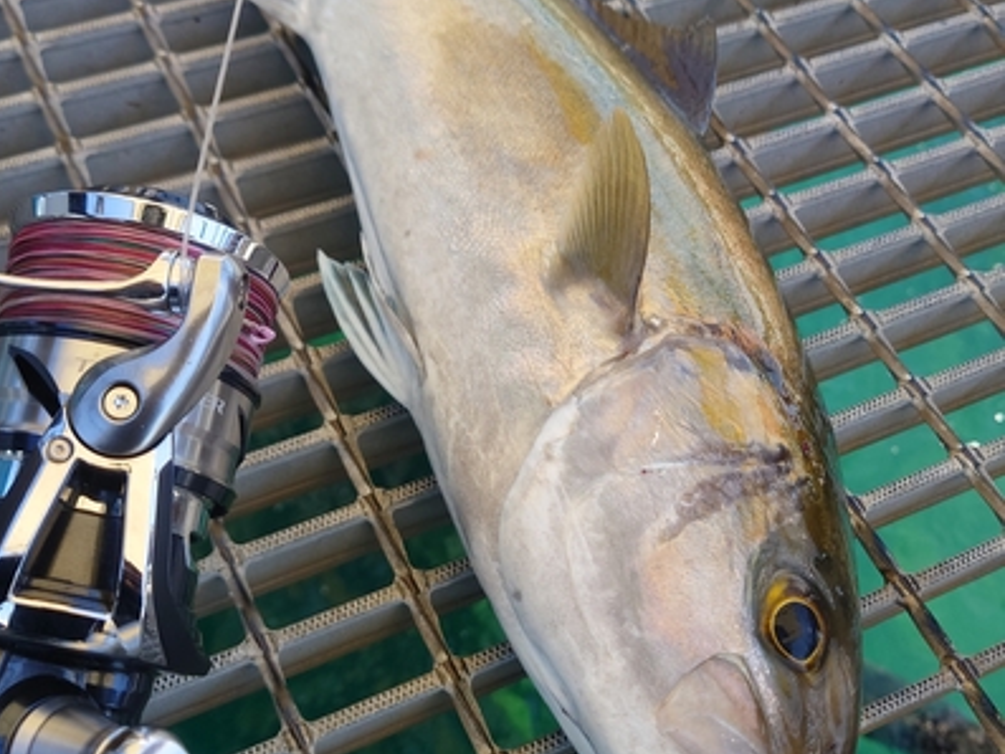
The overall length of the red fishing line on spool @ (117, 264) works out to 5.5 centimeters.
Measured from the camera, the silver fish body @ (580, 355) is 39.8 centimeters away.
